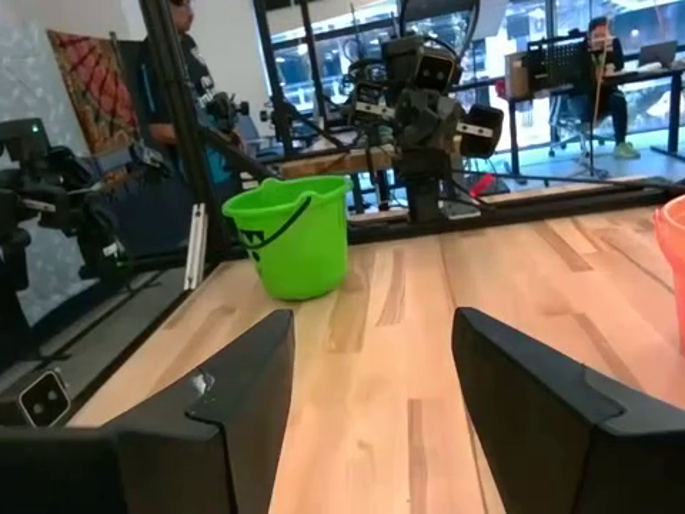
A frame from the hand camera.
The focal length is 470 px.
> Estimate the green cup at (294, 236)'s real width, not how big it looks in the image. Give it in inches. A rough figure will do. Digits only.
5
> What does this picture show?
A gripper's two dark jaws reach over a light wooden tabletop with buckets on it, while robotic equipment and people appear in the background of a workspace.
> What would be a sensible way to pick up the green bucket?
Grip its rim or lift it by the handle, without squeezing the sides too hard.
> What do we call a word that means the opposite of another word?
An antonym
